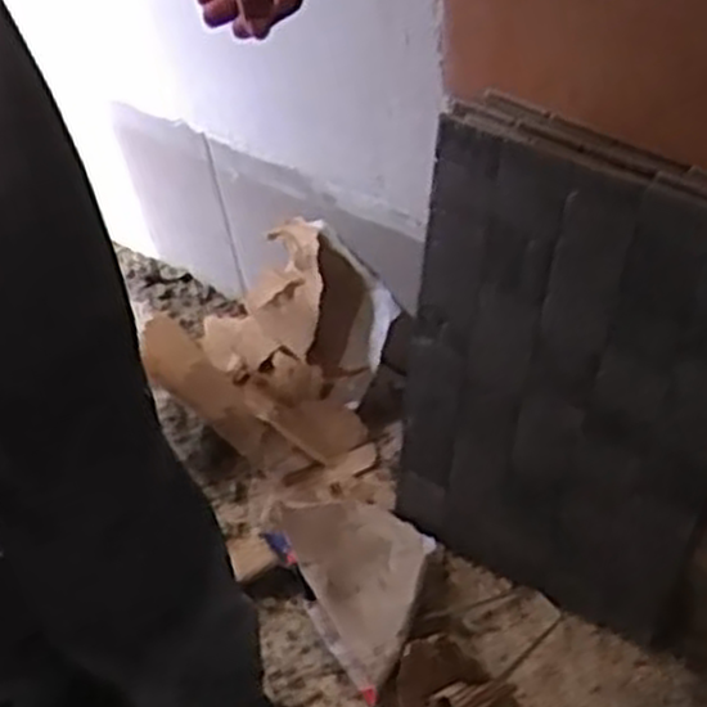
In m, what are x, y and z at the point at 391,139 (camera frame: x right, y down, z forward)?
(0.036, -0.195, 0.924)

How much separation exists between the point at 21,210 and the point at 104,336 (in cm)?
10.4

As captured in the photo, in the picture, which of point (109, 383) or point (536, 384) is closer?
point (109, 383)

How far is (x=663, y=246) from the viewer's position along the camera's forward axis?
0.74m

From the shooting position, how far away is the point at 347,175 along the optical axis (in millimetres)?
986

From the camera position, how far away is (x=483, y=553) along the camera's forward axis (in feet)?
3.24

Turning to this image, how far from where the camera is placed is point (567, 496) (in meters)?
0.89

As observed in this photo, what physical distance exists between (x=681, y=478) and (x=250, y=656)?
393mm

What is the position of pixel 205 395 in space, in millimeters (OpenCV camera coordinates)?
(-154, 45, 1070)

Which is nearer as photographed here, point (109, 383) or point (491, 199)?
point (109, 383)

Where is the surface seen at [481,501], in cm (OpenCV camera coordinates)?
(12.4, 14.4, 95.1)

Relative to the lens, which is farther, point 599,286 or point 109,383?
point 599,286

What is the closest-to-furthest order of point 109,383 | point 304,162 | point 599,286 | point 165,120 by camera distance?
point 109,383 < point 599,286 < point 304,162 < point 165,120

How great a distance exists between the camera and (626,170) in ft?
2.41

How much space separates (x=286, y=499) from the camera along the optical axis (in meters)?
1.04

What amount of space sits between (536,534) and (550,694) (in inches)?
6.32

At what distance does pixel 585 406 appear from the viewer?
2.733ft

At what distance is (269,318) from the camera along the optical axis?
3.650 feet

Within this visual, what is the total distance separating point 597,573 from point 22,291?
57.7 cm

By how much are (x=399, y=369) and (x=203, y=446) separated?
0.23 meters

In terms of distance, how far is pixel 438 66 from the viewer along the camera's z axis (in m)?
0.83

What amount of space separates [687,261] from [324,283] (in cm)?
45.0

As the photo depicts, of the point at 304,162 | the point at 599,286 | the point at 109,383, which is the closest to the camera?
the point at 109,383
